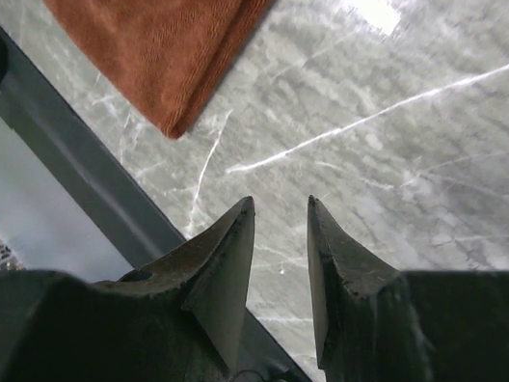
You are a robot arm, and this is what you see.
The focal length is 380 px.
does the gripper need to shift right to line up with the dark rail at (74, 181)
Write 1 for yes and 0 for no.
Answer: 0
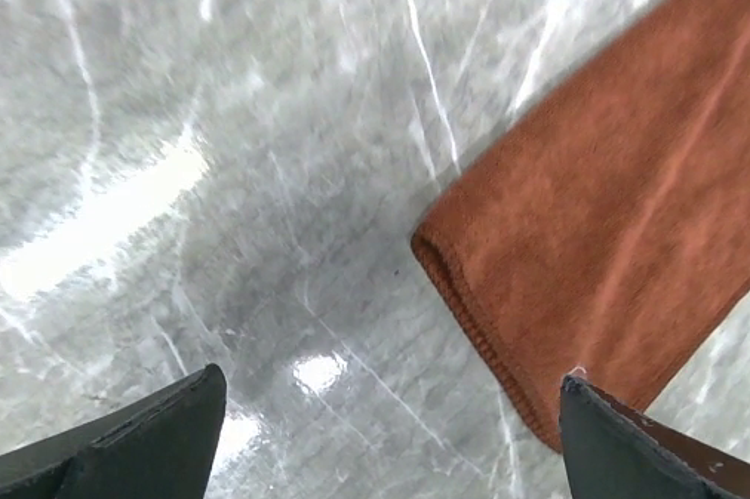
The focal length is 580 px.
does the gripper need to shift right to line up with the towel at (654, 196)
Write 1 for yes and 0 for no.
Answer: 1
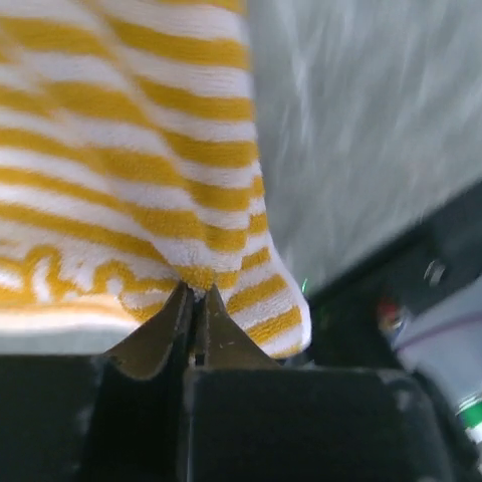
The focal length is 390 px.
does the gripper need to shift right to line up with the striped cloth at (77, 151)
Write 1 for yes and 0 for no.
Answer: 0
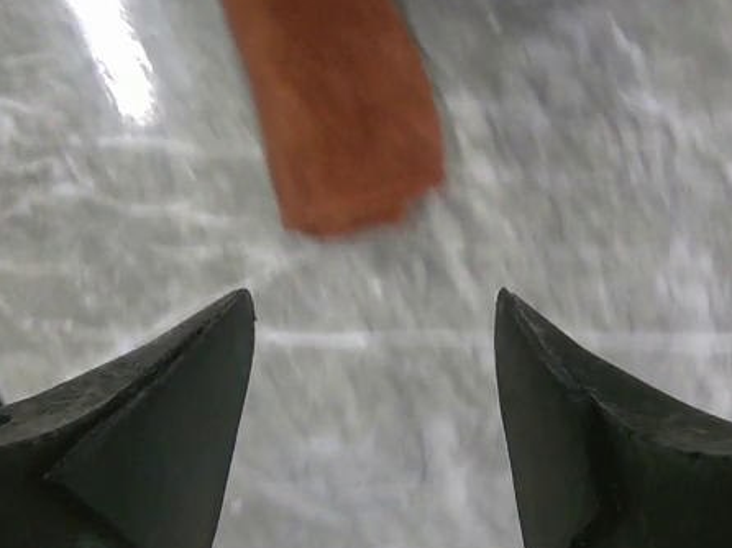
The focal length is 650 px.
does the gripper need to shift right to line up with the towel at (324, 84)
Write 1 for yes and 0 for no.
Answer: 0
